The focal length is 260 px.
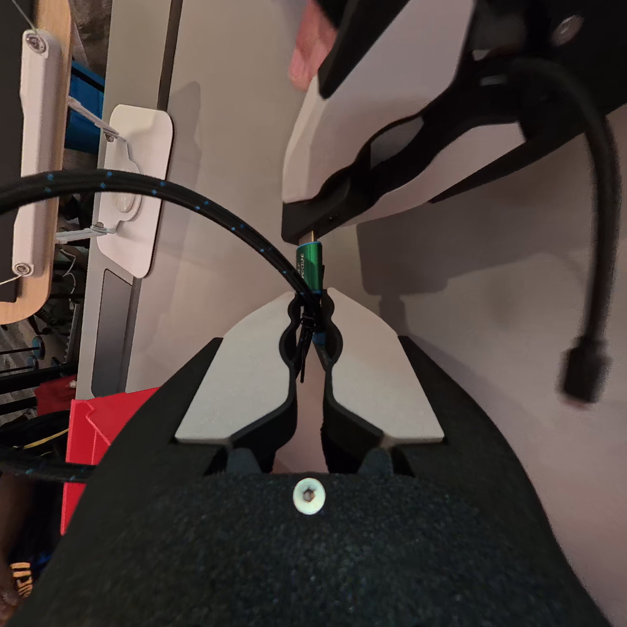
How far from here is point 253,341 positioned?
0.093 metres

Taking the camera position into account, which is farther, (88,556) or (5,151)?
(5,151)

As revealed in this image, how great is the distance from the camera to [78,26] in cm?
178.6

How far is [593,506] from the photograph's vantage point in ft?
0.528

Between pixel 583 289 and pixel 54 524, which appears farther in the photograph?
pixel 54 524

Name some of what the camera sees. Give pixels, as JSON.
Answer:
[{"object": "red bin", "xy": [91, 434]}, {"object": "black braided HDMI cable", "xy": [190, 200]}]

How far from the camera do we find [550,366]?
0.167 metres

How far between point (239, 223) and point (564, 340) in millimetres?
200

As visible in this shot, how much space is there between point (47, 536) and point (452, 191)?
1.408 metres

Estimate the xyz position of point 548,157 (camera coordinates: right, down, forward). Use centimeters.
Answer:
(14.3, -9.5, 16.0)

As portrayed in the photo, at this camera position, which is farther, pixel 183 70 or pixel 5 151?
pixel 183 70

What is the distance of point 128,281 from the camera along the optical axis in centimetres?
41.8

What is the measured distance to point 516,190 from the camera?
0.169m

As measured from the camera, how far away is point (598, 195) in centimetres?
9.8

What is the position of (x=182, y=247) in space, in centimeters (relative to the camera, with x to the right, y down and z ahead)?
(-17.2, -8.7, 34.5)

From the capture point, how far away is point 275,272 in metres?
0.271

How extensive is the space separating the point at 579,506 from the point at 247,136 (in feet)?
1.317

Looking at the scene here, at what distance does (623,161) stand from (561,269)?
0.062 metres
